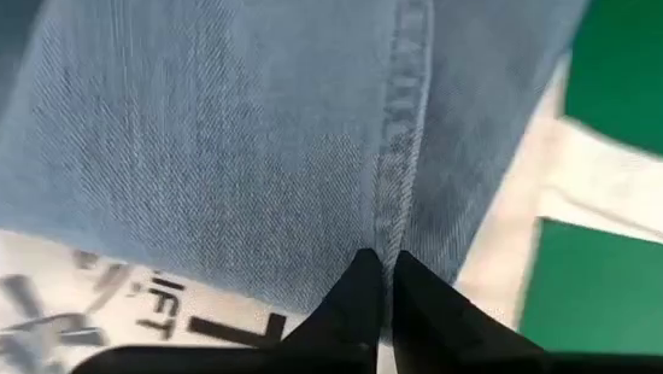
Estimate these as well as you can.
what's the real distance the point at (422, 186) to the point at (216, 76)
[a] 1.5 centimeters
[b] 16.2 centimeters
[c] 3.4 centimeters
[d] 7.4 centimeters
d
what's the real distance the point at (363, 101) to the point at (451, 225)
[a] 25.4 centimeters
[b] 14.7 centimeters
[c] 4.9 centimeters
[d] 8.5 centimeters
c
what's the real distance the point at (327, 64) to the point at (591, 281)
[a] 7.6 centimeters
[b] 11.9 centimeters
b
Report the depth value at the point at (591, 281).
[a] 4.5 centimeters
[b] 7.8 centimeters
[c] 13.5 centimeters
c
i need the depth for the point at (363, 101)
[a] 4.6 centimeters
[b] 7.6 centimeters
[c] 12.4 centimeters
c
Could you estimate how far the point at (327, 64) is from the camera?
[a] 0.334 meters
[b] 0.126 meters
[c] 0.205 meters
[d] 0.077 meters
b
